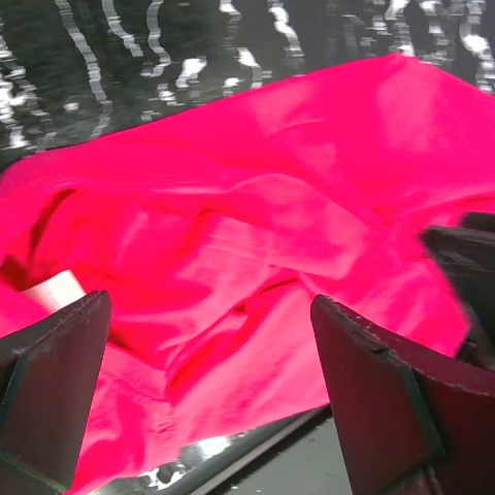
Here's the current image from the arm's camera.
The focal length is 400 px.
In terms of the image's left and right, which way does the white label at (60, 291) go to reach the cloth at (245, 205)?
=> right
Considering only the image's vertical axis, to reach the cloth at (245, 205), which way does the white label at (60, 291) need to move?
=> up
